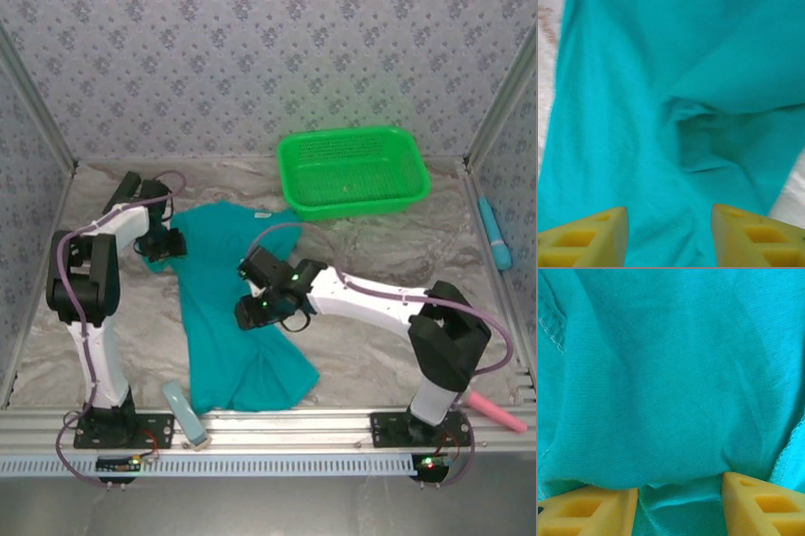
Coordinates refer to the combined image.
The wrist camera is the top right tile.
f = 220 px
**Along the viewing direction, how far away is the shirt seen at [629, 111] in centimeters? Round it.**
roughly 18 centimetres

**The spot at pixel [669, 251] nearer to the lens than the spot at pixel [620, 214]? Write 1 for yes and 0 for no.**
0

**Which is nearest the camera out of the spot at pixel [774, 226] and the spot at pixel [696, 116]?**
the spot at pixel [774, 226]

